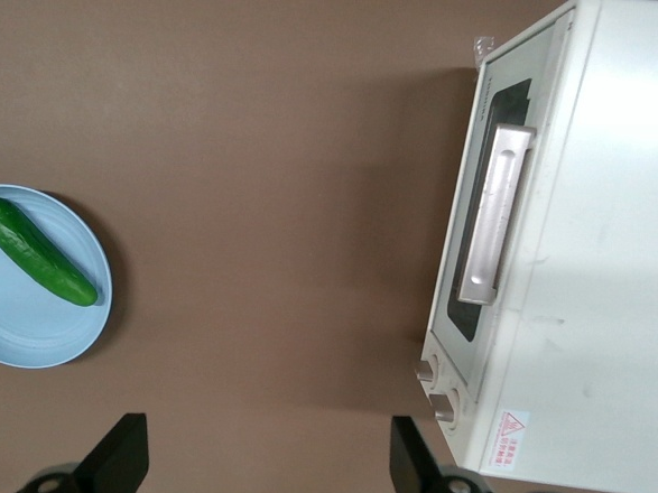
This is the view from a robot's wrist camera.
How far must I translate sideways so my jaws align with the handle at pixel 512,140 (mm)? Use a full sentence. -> Lining my fingers up with the handle at pixel 512,140 takes a sideways move of 156 millimeters to the right.
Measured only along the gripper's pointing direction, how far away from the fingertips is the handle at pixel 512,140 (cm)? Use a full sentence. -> The remaining forward travel before the fingers are even with the handle at pixel 512,140 is 16.6 centimeters.
